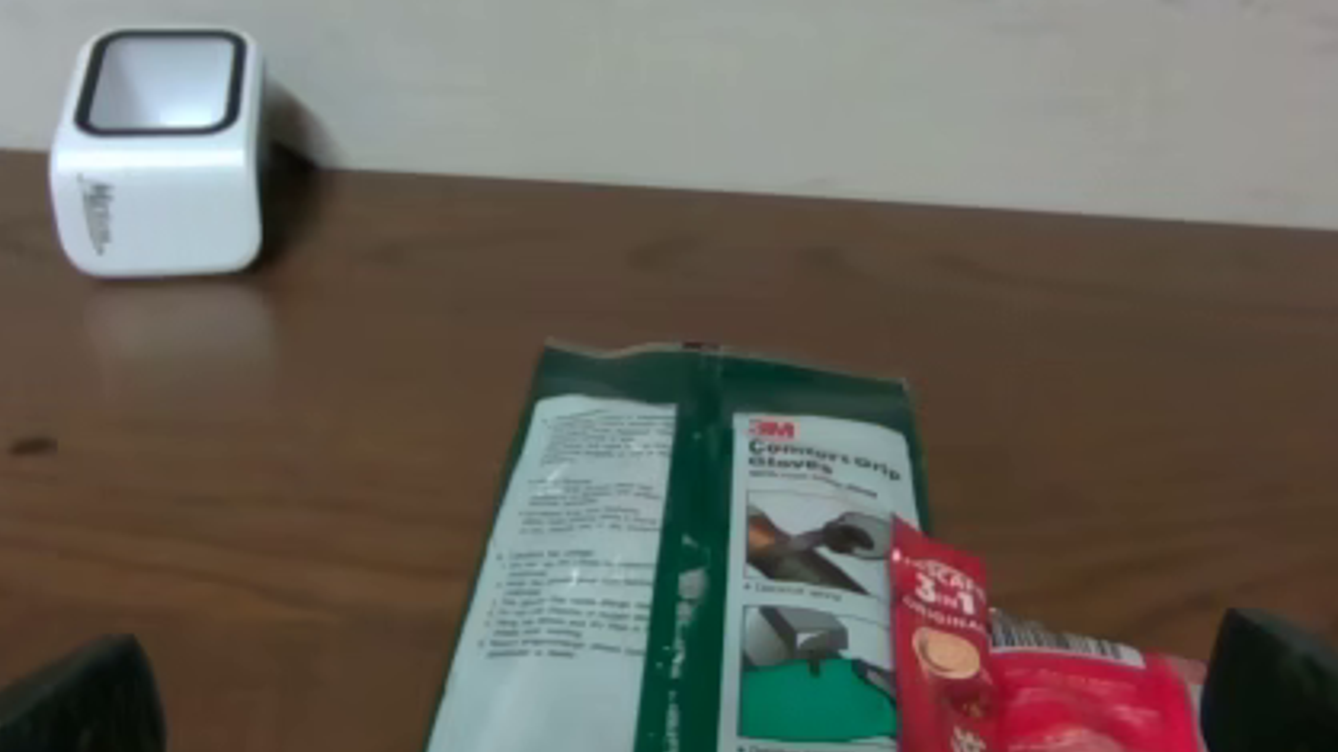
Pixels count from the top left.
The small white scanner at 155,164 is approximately 9.0 centimeters in width.
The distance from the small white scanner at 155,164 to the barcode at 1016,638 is 39.7 centimeters.
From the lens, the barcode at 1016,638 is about 28.3 centimeters away.
